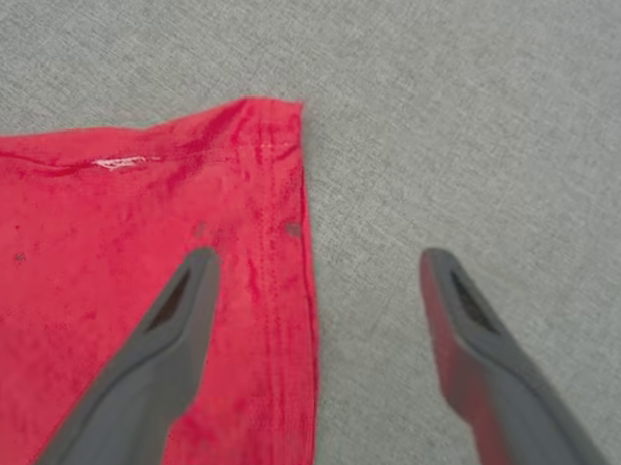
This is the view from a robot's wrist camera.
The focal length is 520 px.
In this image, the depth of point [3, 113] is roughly 0.21 metres.
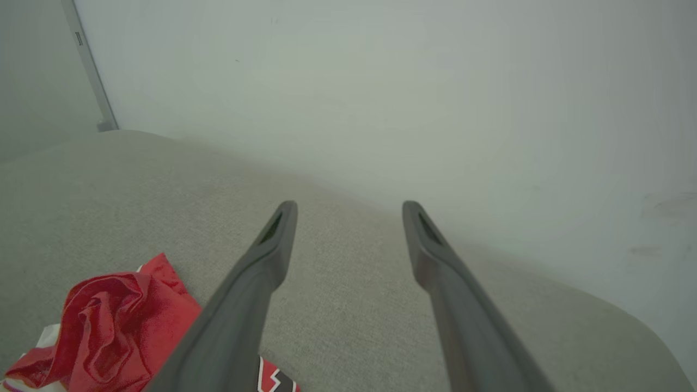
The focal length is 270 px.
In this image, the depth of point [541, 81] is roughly 0.38 metres.
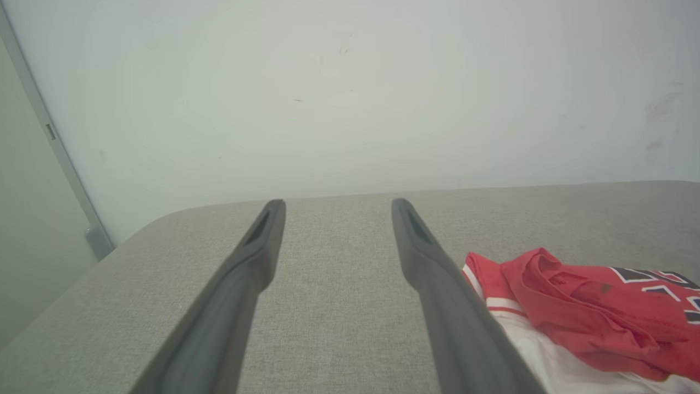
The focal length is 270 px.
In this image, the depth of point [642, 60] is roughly 0.53 metres.
